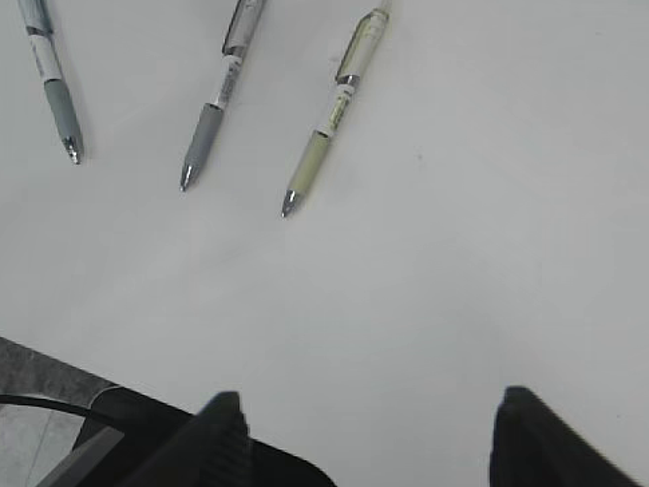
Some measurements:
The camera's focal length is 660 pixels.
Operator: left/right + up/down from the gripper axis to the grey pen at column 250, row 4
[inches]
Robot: left by 2.5, up by 2.1
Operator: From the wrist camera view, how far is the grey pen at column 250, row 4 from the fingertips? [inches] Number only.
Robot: 13.8
